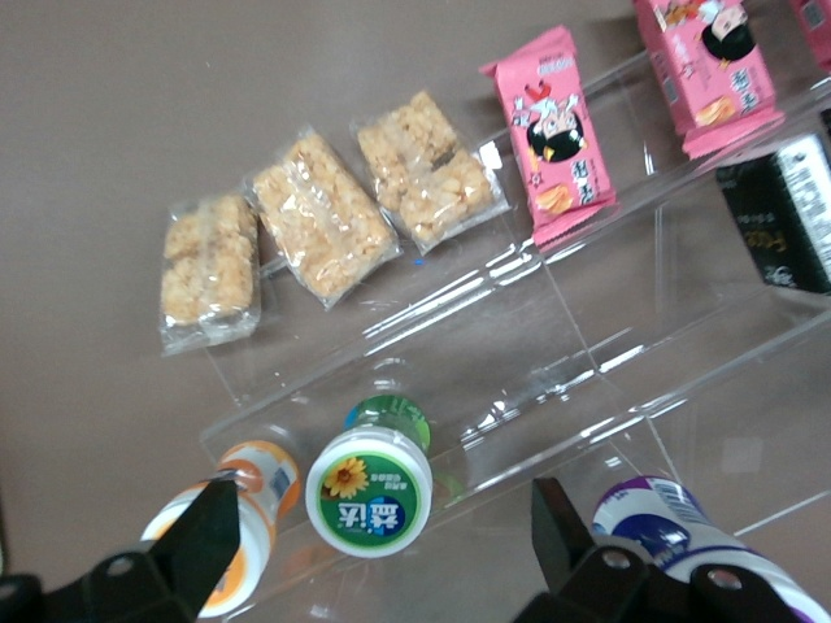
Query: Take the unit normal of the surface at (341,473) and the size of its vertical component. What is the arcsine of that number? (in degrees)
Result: Approximately 85 degrees
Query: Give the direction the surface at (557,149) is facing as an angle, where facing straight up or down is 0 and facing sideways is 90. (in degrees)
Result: Approximately 3 degrees
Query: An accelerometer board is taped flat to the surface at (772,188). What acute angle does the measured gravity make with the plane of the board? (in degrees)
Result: Approximately 5 degrees
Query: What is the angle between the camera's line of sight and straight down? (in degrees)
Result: Approximately 5 degrees
